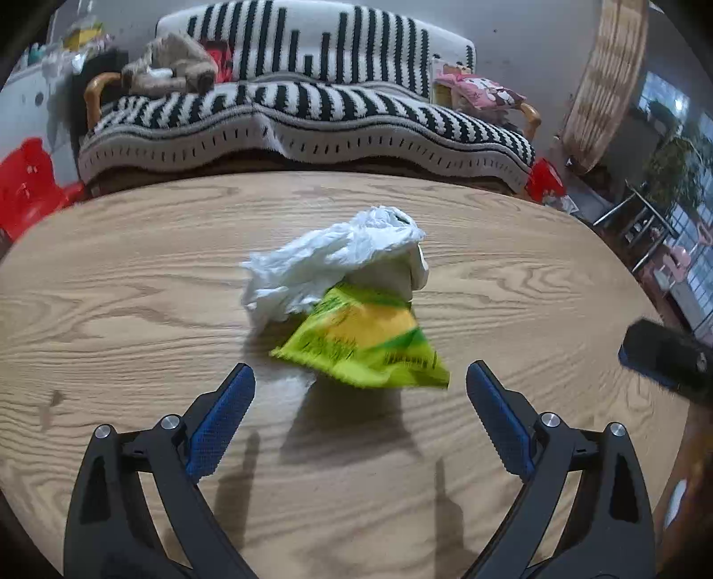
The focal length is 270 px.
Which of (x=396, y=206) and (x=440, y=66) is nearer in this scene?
(x=396, y=206)

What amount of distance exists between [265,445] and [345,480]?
45mm

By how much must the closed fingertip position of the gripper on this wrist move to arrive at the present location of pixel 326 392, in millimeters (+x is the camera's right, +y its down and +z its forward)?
(-17, 24, 17)

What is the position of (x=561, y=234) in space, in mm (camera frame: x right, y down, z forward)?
(359, -96, 376)

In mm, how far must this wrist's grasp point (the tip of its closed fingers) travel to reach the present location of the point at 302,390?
41

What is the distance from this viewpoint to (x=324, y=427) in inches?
5.22

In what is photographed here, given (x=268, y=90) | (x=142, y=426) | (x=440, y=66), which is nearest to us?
(x=142, y=426)

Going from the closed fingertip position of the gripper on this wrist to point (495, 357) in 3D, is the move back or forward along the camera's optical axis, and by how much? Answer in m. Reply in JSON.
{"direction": "forward", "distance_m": 0.051}

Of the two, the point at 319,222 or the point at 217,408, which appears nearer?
the point at 217,408

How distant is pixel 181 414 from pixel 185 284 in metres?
0.10

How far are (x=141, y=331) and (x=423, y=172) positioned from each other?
0.84 metres

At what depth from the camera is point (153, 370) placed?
0.13 metres

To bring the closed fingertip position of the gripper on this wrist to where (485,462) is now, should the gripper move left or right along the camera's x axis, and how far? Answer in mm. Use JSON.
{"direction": "right", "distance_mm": 77}

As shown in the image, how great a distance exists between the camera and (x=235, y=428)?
8.7 cm

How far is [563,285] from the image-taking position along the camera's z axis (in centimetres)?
26.8

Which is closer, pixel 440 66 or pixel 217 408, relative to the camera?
pixel 217 408

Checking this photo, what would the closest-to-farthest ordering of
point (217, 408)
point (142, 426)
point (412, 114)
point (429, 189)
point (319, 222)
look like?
point (217, 408)
point (142, 426)
point (319, 222)
point (429, 189)
point (412, 114)

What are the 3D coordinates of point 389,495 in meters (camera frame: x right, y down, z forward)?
(0.017, 0.106, 0.111)

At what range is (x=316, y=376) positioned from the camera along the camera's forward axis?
0.15 metres

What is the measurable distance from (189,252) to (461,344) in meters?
0.23

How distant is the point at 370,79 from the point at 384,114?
49.9cm

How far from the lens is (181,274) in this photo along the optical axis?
0.18 metres

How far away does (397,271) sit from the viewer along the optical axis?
146 mm

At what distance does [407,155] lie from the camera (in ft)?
2.43

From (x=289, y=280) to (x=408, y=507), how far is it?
13.5 centimetres

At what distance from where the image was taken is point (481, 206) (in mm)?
353

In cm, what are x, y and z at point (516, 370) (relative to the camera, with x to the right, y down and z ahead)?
(12.1, 6.2, 17.6)
